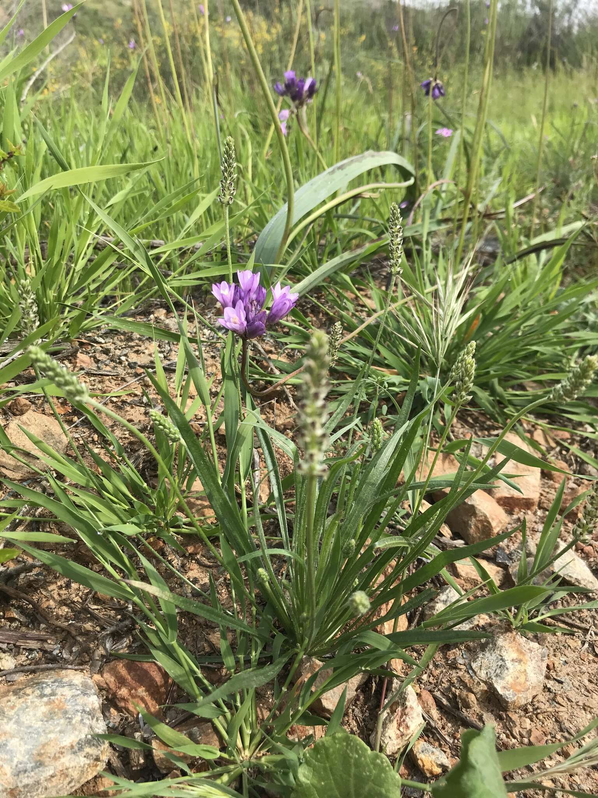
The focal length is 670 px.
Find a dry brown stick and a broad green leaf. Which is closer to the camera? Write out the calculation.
Dry brown stick: pixel (456, 712), depth ≈ 34.5 cm
Broad green leaf: pixel (320, 195), depth ≈ 51.6 cm
Depths: 34.5 < 51.6
Answer: dry brown stick
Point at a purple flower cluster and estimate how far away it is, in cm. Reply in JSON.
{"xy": [251, 304], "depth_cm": 34.2}
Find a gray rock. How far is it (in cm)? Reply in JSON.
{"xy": [512, 668], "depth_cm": 35.7}
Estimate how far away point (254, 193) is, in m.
0.631
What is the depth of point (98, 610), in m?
0.356
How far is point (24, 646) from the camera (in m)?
0.336
